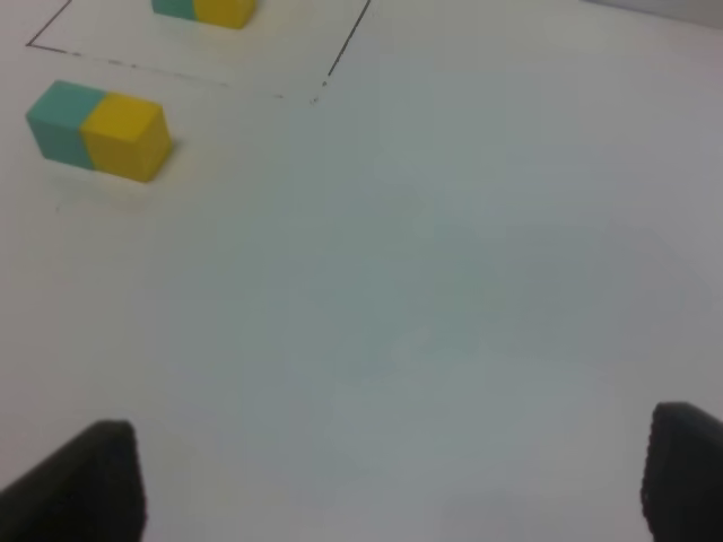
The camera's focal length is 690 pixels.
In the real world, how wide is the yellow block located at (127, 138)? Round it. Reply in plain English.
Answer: Something like 0.05m.
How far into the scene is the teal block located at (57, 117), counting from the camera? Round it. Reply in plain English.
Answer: 0.40m from the camera.
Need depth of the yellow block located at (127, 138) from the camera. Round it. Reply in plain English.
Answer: I'd say 0.39m.
